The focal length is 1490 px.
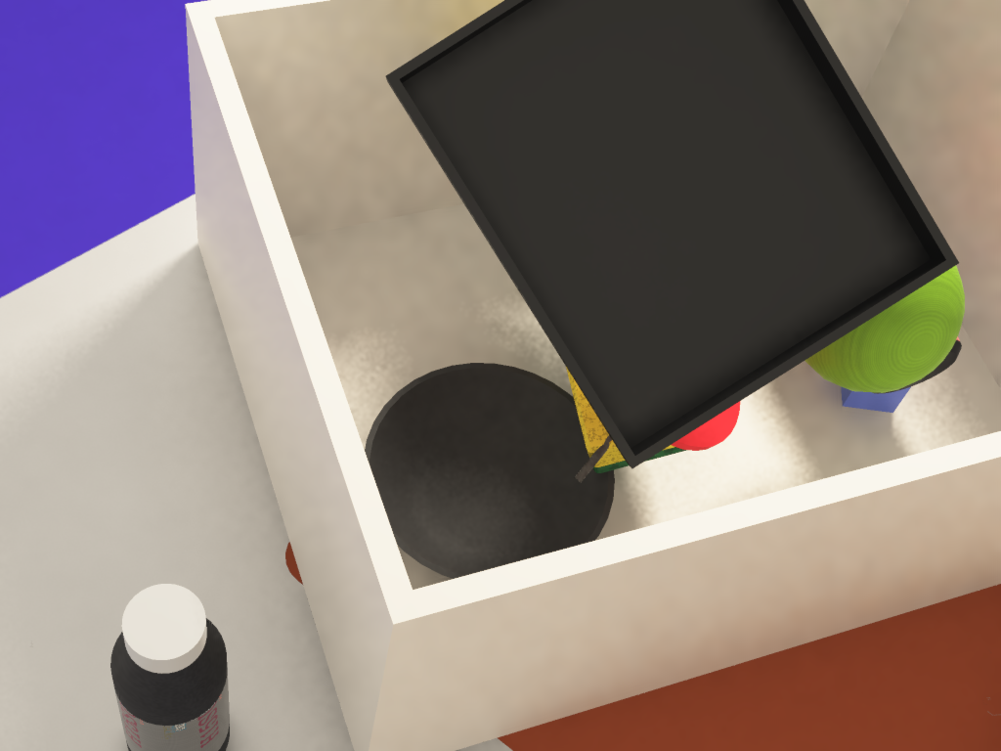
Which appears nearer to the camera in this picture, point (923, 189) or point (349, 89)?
point (349, 89)

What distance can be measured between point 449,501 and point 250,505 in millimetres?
95

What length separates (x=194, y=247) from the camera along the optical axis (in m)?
0.784

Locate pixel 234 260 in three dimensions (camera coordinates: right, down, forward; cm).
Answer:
(-12.1, -5.2, 67.3)

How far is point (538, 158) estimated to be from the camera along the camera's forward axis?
1.985ft

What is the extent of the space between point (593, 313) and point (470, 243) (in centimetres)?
20.7

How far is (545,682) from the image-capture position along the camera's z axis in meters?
0.618

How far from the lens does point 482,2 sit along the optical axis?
691 millimetres

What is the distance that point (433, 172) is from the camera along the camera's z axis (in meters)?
0.787

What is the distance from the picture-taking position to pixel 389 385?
751 mm

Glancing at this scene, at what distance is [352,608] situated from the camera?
57.5cm

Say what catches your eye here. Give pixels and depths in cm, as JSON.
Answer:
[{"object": "bottle", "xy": [171, 674], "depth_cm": 54.9}]

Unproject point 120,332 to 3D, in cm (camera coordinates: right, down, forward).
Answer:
(-19.2, -2.1, 74.9)

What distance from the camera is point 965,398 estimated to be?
31.36 inches

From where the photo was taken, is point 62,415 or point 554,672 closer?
point 554,672

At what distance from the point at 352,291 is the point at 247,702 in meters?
0.227

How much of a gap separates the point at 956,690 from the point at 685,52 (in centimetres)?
33.1

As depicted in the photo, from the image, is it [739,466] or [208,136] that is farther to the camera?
[739,466]
